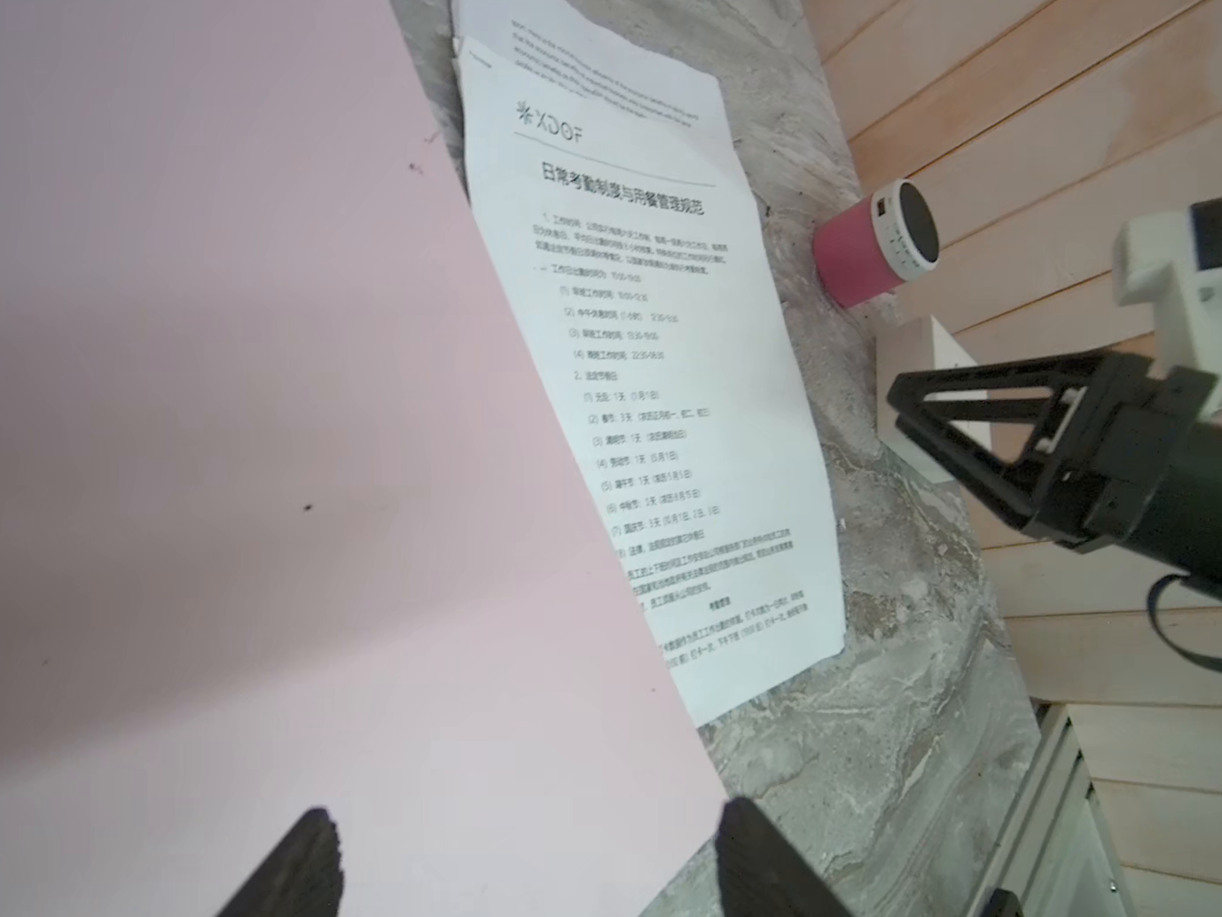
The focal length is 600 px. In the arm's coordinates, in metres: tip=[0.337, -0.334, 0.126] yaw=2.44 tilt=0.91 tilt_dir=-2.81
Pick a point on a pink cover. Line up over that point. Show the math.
Pink cover: pixel (139, 487)
Spot straight below the gripper: (323, 766)
Offset right in the image ≈ -0.058 m
Offset up in the image ≈ 0.072 m
Image right, in the arm's axes = (cos(yaw), sin(yaw)) = (cos(2.44), sin(2.44)) = (-0.764, 0.645)
Image up, in the arm's axes = (-sin(yaw), cos(yaw)) = (-0.645, -0.764)
Move = offset right × image right + offset up × image up = -0.058 × (-0.764, 0.645) + 0.072 × (-0.645, -0.764) = (-0.002, -0.092) m
Goal = tip + move = (0.337, -0.334) + (-0.002, -0.092) = (0.335, -0.426) m
Distance to move = √((-0.002)² + (-0.092)²) = 0.092 m
Lined up before the move (within 0.02 m)? 0.092 ≥ 0.02, so no
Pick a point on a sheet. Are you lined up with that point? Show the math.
Sheet: pixel (612, 199)
Spot straight below the gripper: (323, 766)
Offset right in the image ≈ 0.126 m
Offset up in the image ≈ 0.251 m
Image right, in the arm's axes = (cos(yaw), sin(yaw)) = (cos(2.44), sin(2.44)) = (-0.764, 0.645)
Image up, in the arm's axes = (-sin(yaw), cos(yaw)) = (-0.645, -0.764)
Move = offset right × image right + offset up × image up = 0.126 × (-0.764, 0.645) + 0.251 × (-0.645, -0.764) = (-0.258, -0.110) m
Goal = tip + move = (0.337, -0.334) + (-0.258, -0.110) = (0.079, -0.444) m
Distance to move = √((-0.258)² + (-0.110)²) = 0.280 m
Lined up (within 0.02 m)? 0.280 ≥ 0.02, so no
